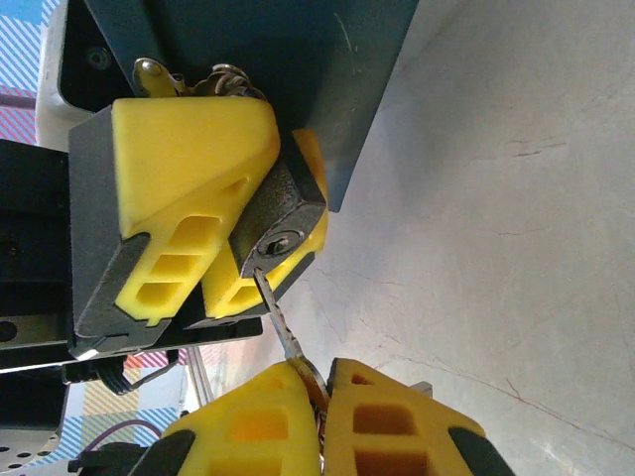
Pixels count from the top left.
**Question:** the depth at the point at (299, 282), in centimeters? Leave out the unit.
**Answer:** 28.7

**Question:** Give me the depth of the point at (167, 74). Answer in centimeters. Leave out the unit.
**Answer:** 9.9

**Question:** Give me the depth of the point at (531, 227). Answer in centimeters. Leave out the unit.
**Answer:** 12.6

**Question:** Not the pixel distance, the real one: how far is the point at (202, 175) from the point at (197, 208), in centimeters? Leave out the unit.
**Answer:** 0.7

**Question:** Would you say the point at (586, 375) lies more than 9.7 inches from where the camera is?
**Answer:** No

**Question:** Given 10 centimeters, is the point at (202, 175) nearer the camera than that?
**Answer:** Yes

